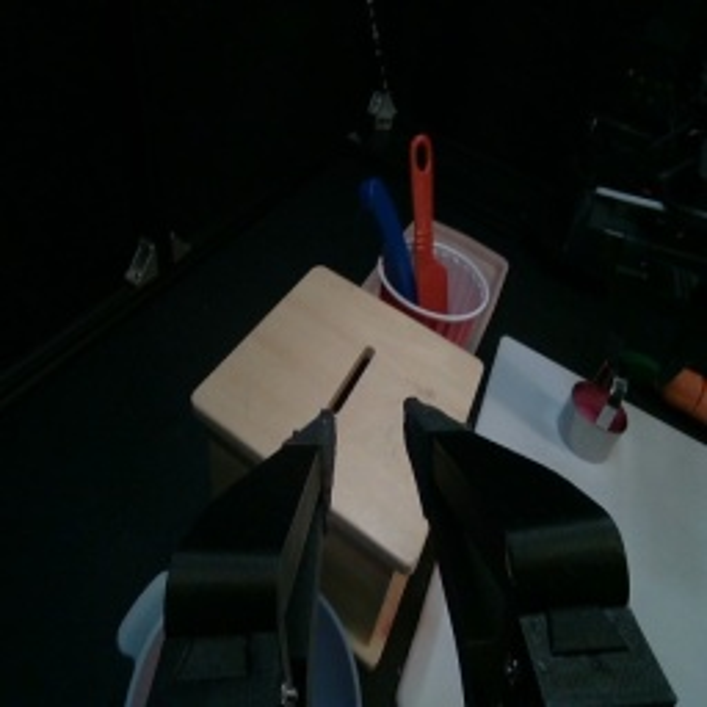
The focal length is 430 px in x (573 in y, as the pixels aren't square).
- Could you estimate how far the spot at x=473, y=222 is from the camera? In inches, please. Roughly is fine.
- 26 in
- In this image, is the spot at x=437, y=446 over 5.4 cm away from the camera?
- yes
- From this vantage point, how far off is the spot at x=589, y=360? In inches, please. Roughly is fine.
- 20 in
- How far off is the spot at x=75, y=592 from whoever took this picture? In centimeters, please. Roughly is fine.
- 29 cm
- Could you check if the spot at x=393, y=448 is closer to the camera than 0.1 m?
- no
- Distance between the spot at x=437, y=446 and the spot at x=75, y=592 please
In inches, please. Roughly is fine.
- 12 in
